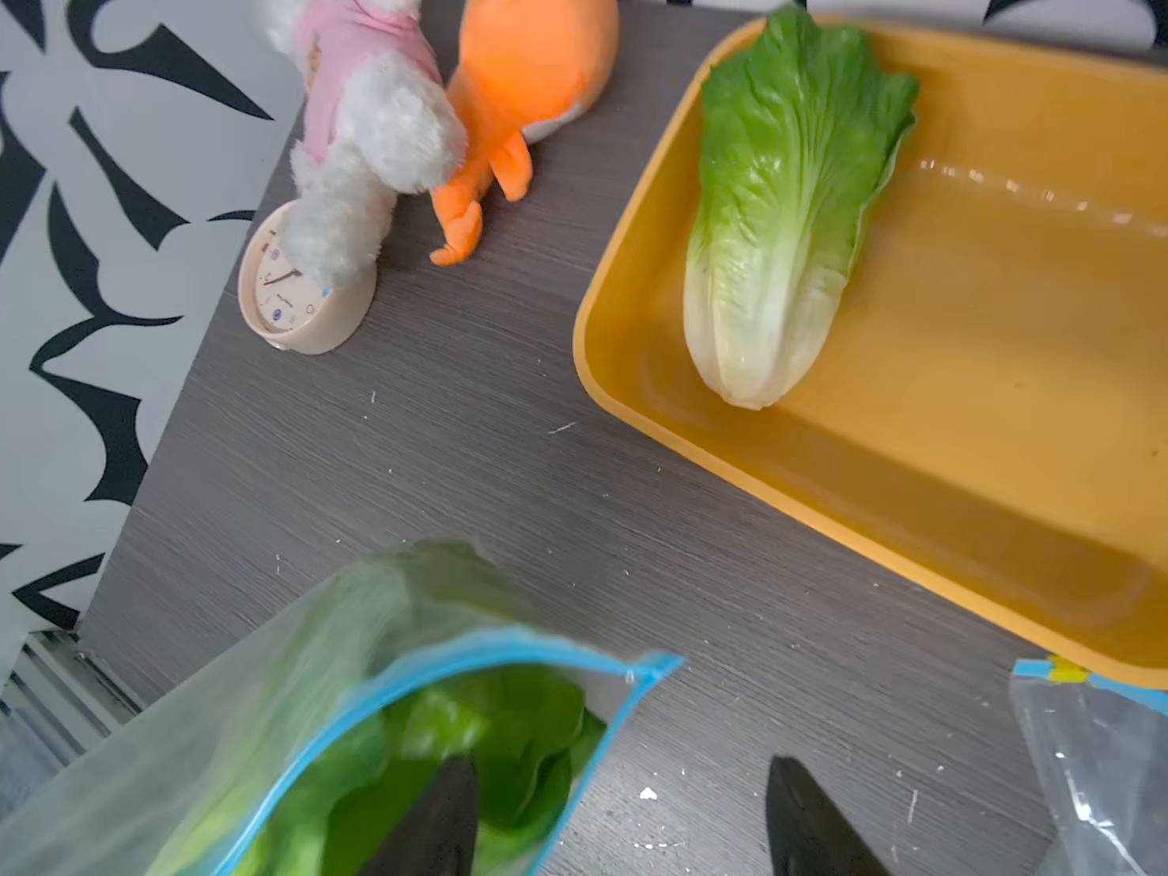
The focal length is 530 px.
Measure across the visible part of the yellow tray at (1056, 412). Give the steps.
True size ≈ 26.2 cm
Edges: (968, 608), (1038, 44)
Size in pixels = √((1038 − 968)² + (608 − 44)²) = 568 px
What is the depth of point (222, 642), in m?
0.48
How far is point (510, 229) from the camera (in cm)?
44.1
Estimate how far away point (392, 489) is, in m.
0.44
